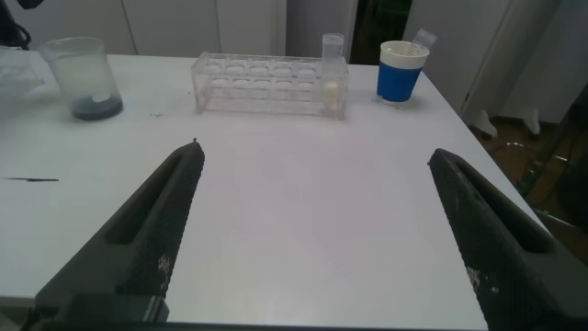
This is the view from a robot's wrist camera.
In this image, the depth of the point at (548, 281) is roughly 3 in.
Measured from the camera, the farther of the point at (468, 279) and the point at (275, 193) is the point at (275, 193).
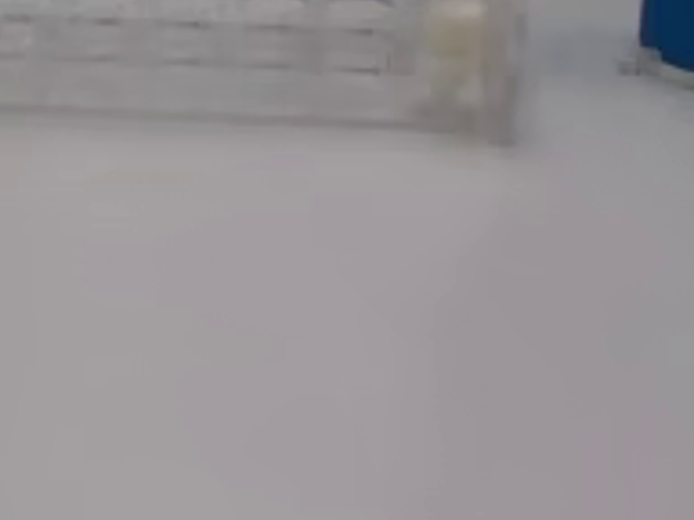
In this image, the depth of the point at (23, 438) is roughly 13 in.
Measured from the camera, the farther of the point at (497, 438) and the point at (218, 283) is the point at (218, 283).
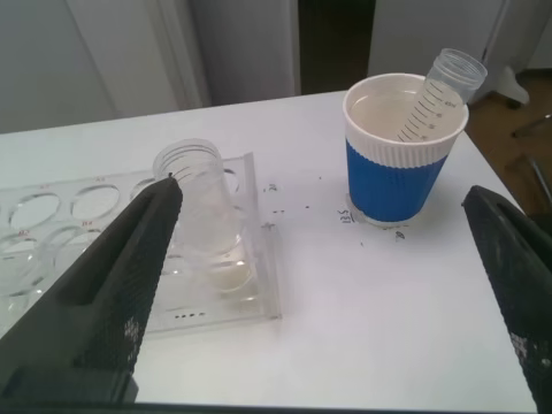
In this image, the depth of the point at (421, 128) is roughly 9 in.
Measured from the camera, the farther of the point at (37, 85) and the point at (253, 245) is the point at (37, 85).
